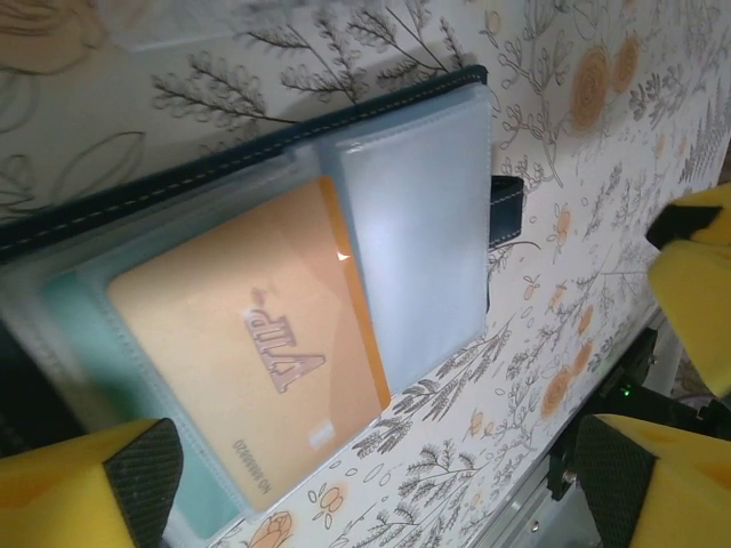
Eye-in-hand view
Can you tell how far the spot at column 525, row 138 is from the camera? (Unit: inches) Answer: 7.4 in
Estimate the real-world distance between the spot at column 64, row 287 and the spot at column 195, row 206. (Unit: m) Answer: 0.028 m
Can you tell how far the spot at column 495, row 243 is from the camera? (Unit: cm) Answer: 16.6 cm
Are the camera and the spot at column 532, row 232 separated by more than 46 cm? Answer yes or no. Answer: no
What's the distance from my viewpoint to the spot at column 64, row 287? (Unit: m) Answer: 0.079 m
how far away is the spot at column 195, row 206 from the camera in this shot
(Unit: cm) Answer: 9.3 cm
